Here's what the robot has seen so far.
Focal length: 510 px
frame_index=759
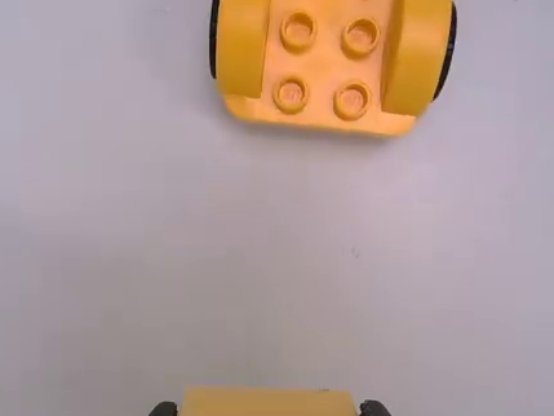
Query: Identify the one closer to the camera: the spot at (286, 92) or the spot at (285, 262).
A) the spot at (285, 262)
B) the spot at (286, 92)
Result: B
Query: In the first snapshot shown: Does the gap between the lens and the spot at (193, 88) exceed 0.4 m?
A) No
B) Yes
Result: A
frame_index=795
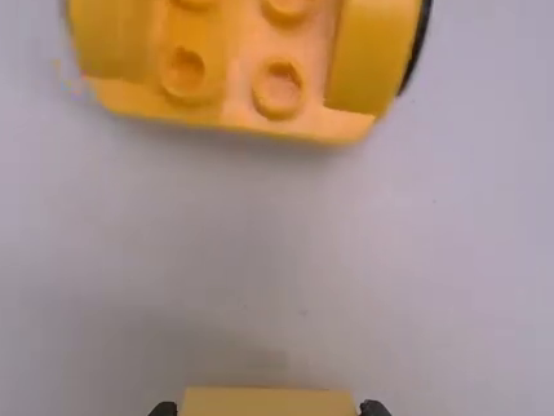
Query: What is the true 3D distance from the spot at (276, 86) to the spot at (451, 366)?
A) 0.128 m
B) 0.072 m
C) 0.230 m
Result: B
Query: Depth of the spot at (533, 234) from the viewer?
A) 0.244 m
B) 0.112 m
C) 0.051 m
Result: B
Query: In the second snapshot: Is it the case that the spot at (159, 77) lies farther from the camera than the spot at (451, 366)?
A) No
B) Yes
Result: A
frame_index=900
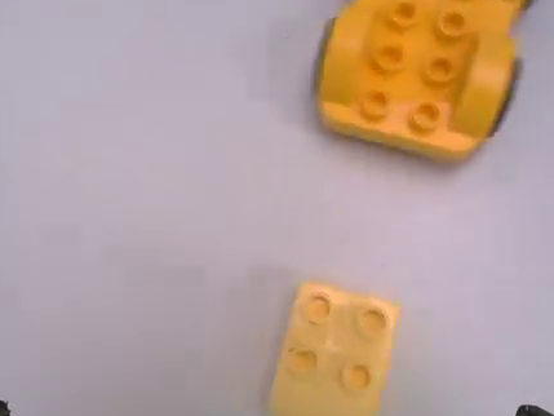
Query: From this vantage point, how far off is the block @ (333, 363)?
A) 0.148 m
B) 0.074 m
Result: A
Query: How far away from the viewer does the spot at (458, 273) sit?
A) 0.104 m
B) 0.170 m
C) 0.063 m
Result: B
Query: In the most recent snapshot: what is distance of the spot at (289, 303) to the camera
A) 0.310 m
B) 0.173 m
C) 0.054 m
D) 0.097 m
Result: B
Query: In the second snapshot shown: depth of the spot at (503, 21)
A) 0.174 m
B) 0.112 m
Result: B
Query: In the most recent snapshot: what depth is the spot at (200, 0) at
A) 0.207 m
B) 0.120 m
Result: A
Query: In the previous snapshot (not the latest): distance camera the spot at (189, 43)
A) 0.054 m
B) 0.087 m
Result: B
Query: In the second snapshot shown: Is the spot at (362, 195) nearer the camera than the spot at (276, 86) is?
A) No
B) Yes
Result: A
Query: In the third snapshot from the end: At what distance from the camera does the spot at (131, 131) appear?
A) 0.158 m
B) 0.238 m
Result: A
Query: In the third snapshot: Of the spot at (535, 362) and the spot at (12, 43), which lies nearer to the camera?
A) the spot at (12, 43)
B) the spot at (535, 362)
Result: B
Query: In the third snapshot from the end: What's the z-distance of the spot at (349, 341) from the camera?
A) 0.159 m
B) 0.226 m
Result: A
